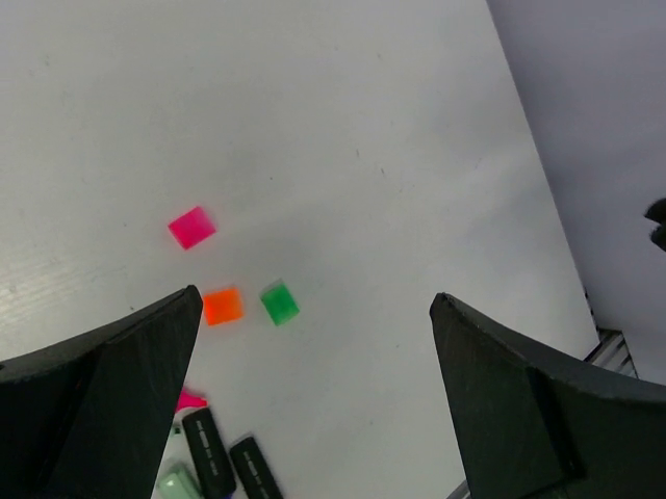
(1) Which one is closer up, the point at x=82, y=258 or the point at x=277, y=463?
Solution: point at x=82, y=258
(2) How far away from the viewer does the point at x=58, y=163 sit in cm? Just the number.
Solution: 30.9
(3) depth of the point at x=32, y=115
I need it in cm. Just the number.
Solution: 30.3
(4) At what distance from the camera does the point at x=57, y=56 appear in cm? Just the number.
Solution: 31.2
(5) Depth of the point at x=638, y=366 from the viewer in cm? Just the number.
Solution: 64.7
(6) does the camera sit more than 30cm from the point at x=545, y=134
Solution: yes
